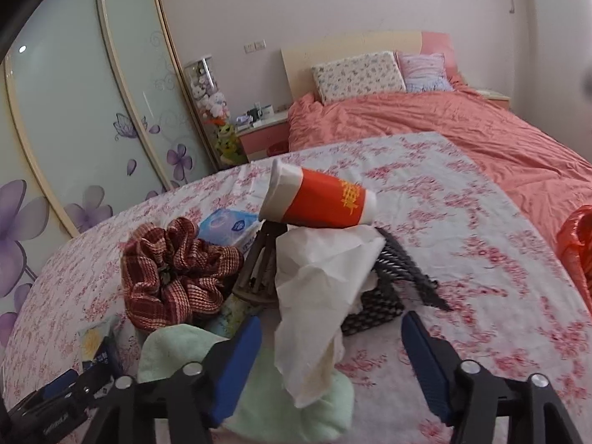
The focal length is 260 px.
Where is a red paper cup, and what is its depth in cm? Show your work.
Pixel: (322, 200)
Endpoints: (313, 227), (327, 173)
Apparent size = √((327 − 313)² + (227 − 173)²) = 56 px
Real size ≈ 4.1 cm
Distance from the camera = focal length × real size ÷ apparent size = 260 × 4.1 ÷ 56 = 19.0 cm
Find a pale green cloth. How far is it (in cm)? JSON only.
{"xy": [292, 413], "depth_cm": 12.3}
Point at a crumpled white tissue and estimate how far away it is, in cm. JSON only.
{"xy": [322, 283], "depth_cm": 13.6}
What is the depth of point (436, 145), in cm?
35.1
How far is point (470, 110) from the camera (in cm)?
126.5
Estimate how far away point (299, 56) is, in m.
1.60
